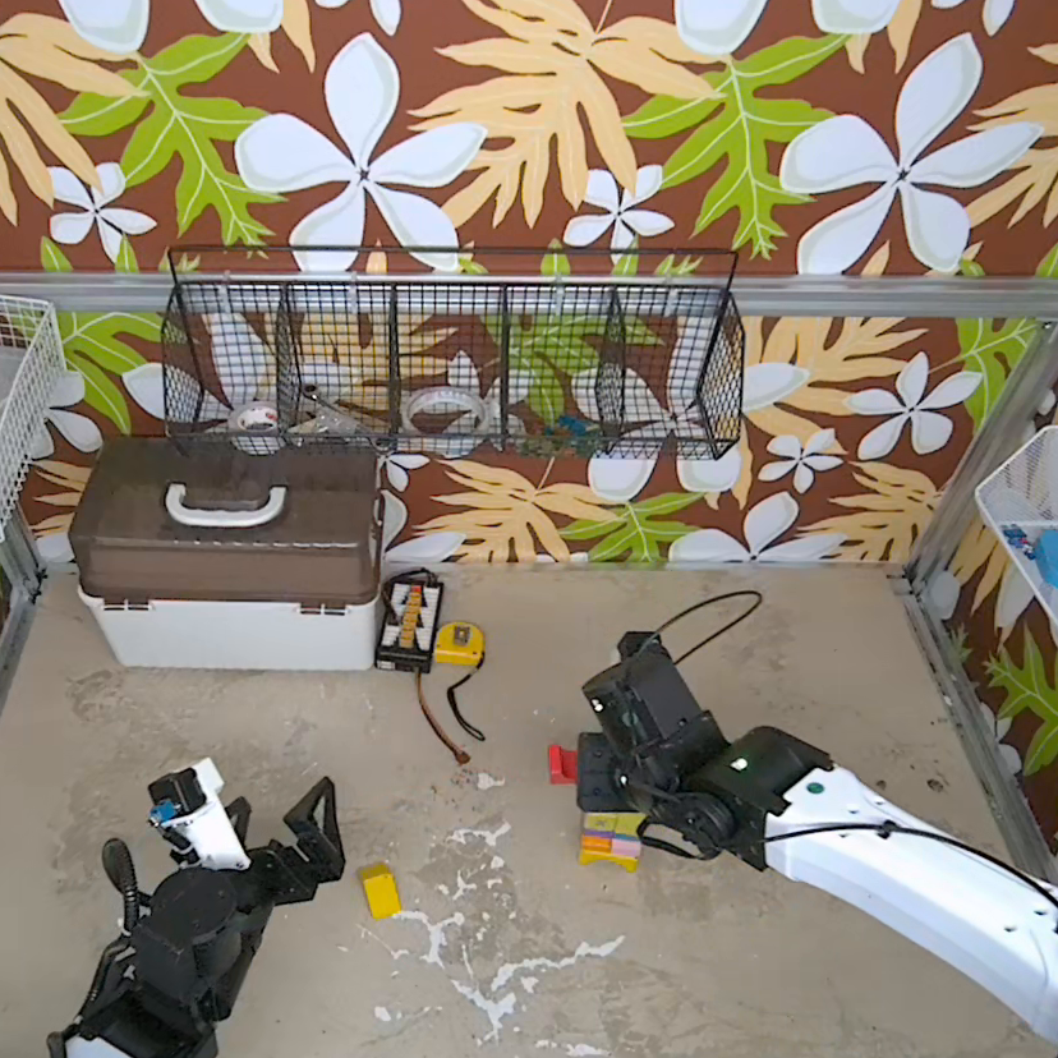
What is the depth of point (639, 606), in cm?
119.4
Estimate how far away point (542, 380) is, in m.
1.007
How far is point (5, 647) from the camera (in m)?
1.214
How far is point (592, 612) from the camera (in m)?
1.194
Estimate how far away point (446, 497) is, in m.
1.188
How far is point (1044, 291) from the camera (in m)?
0.958
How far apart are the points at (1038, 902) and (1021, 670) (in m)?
0.711
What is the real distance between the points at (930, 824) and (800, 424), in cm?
47.3
